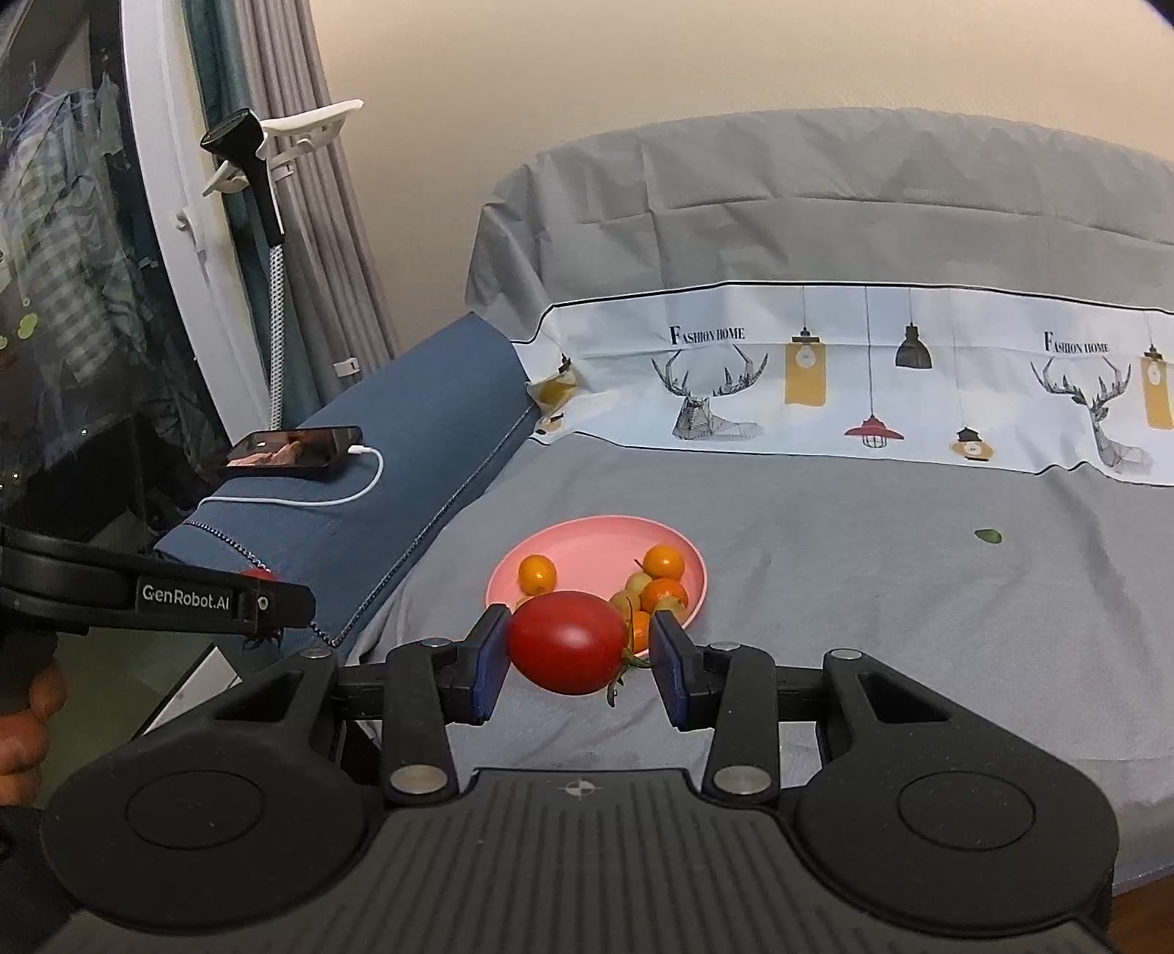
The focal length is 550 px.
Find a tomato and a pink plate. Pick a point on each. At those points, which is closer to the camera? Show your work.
Tomato: pixel (564, 637), depth ≈ 12.9 cm
Pink plate: pixel (593, 555), depth ≈ 54.7 cm
Depths: 12.9 < 54.7
Closer: tomato
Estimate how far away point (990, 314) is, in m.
0.612
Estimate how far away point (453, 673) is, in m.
0.098
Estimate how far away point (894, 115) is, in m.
0.574
